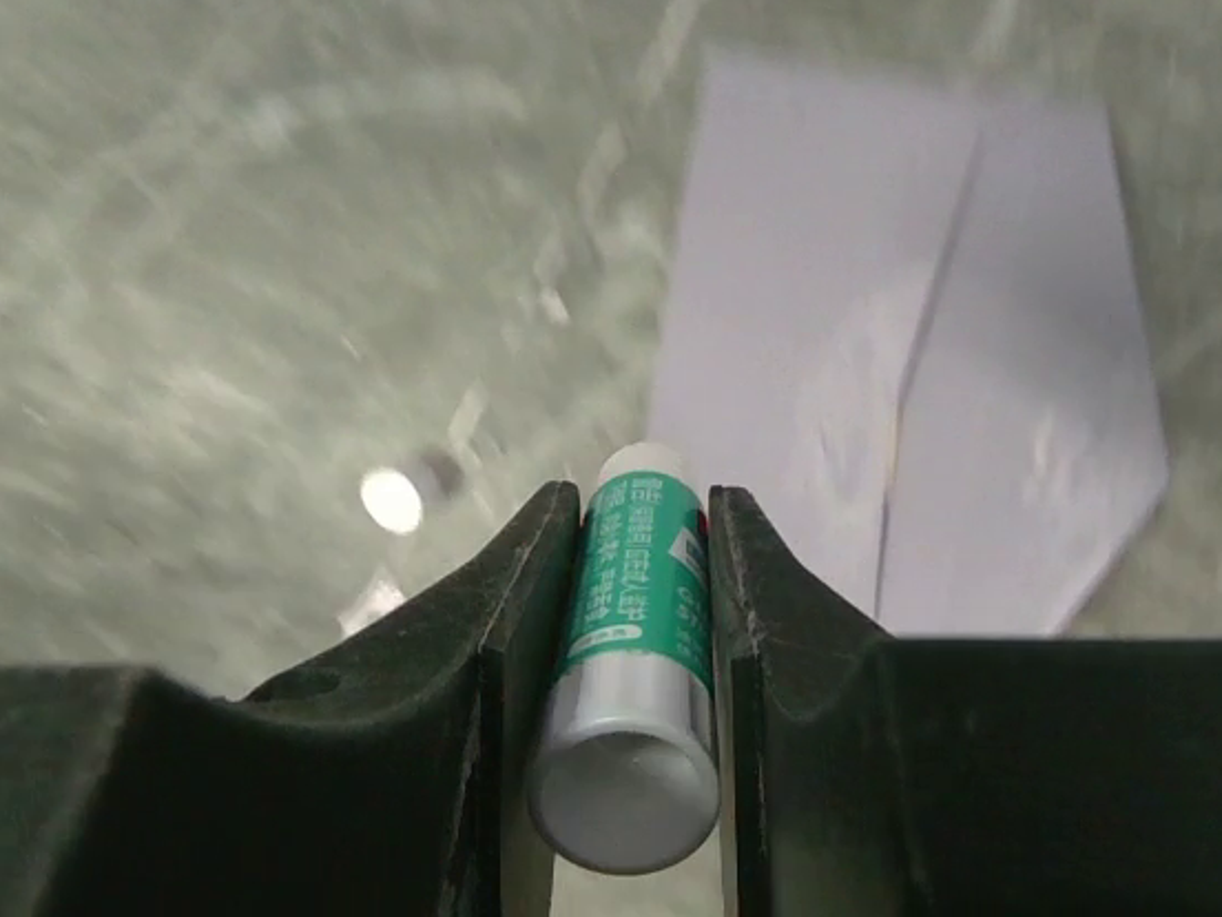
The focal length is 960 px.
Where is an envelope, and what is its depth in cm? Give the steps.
Position in the image: (837, 295)
Opposite edges: (662, 317), (1154, 392)
Span in pixels = √((1154 − 662)² + (392 − 317)²) = 498 px
Actual span ≈ 16.5 cm
Distance from the camera = focal length × actual span ÷ span in pixels = 960 × 16.5 ÷ 498 = 31.8 cm
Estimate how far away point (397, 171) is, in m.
0.338
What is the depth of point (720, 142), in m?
0.323
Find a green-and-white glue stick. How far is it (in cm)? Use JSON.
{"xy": [636, 676], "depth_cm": 10.1}
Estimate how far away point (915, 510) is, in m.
0.325
